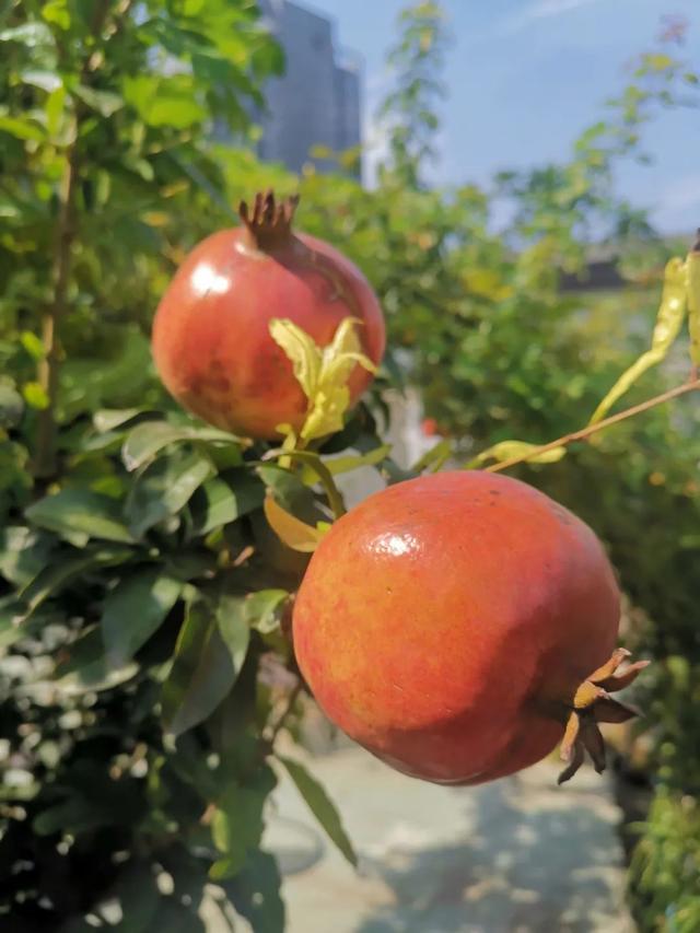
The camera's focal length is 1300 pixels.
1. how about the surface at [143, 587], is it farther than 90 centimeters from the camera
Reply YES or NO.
NO
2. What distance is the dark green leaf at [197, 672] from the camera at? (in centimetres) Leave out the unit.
42.8
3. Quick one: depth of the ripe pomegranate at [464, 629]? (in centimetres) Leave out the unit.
33.3
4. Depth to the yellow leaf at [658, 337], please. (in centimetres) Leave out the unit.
39.0
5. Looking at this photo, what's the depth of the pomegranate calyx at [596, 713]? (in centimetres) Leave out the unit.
33.0
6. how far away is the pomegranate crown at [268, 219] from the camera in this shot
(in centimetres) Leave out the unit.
43.8
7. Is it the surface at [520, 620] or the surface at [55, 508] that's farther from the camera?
surface at [55, 508]
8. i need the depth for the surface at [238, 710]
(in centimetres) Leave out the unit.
47.0
